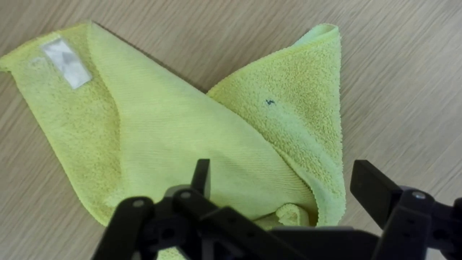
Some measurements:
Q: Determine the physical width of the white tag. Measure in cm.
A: 1.8 cm
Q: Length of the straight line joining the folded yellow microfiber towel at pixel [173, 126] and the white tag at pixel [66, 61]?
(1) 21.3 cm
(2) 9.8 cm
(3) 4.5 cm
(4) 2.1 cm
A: (2)
